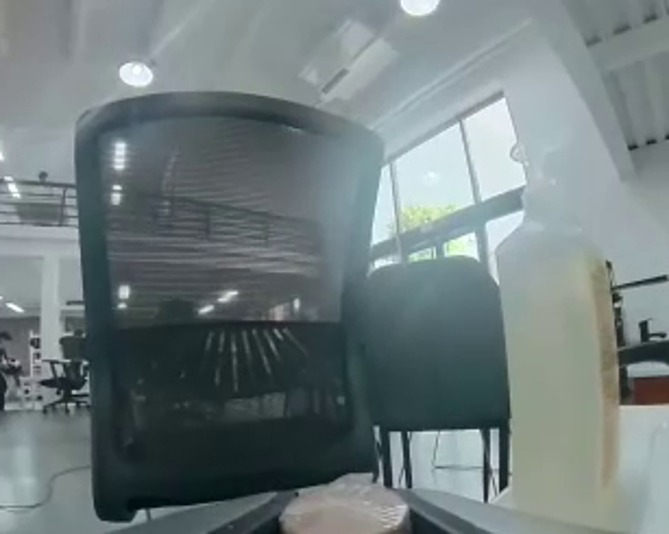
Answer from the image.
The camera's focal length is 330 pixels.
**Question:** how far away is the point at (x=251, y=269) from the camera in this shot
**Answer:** 0.51 meters

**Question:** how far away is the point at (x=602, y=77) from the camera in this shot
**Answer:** 1.89 meters

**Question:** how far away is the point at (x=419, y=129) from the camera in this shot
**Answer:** 5.72 meters

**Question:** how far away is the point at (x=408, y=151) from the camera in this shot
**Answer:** 6.29 meters

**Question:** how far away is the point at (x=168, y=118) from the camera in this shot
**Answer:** 0.43 meters

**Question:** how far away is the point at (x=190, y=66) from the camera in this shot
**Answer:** 5.05 meters

